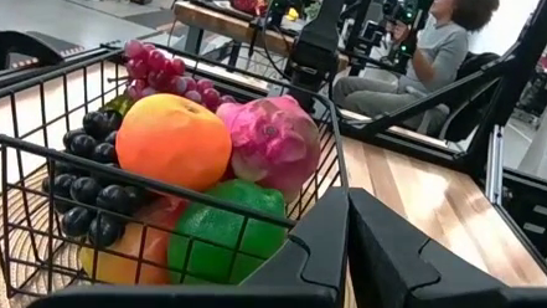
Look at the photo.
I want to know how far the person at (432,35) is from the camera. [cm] around 197.5 cm
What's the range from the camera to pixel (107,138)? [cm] around 30.4 cm
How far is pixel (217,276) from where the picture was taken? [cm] around 25.7 cm
